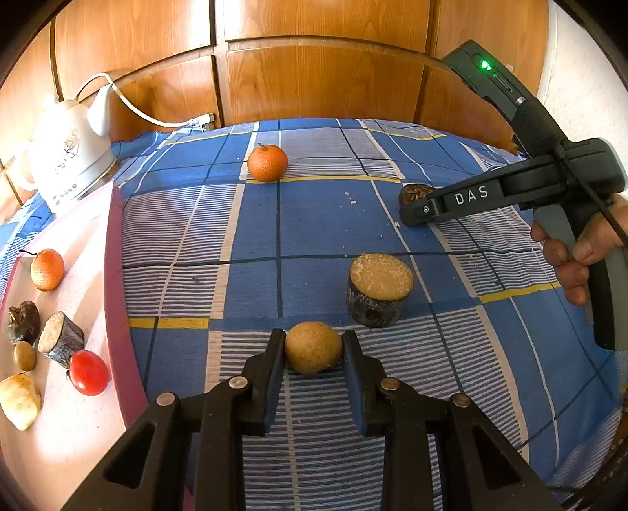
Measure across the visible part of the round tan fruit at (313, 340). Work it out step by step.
Real size ≈ 2.4 cm
Edge pixels: (313, 321), (313, 373)
Size in the image = 373 - 321 = 52 px
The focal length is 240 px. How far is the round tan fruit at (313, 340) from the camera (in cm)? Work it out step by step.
Depth = focal length · real size / size in the image = 240 · 2.4 / 52 = 11.1 cm
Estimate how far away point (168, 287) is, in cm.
14.1
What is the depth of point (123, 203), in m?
0.200
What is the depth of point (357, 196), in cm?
21.4
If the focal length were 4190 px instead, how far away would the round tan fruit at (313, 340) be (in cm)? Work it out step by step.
Depth = focal length · real size / size in the image = 4190 · 2.4 / 52 = 193.4 cm
